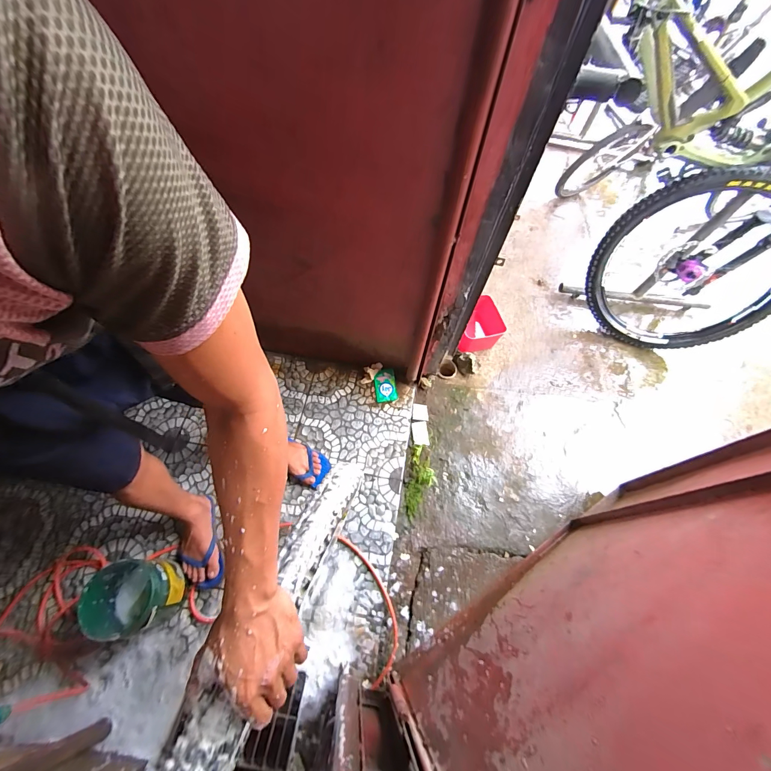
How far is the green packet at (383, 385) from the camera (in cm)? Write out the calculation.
Edges: (382, 368), (388, 403)
True size ≈ 13.3 cm
Apparent size = √((388 − 382)² + (403 − 368)²) = 36 px
Focal length ≈ 340 px
Depth = focal length × true size / apparent size = 340 × 13.3 / 36 = 125.6 cm
